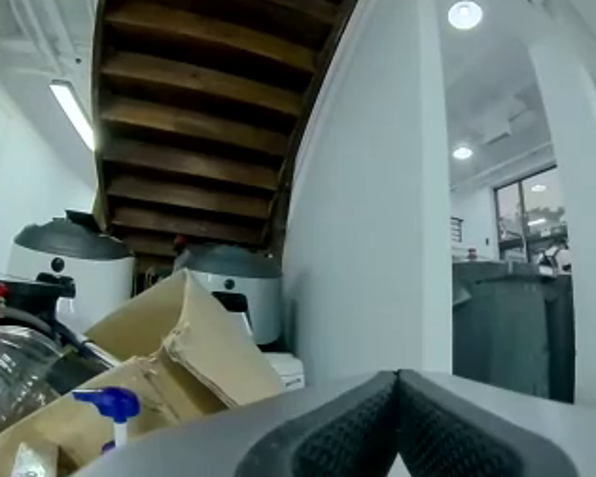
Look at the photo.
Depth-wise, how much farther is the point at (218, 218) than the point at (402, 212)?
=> My estimate is 5.0 feet.
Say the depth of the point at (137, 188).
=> 6.5 feet.
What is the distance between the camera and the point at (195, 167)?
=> The depth is 6.2 feet.
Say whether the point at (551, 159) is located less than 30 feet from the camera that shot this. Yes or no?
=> yes
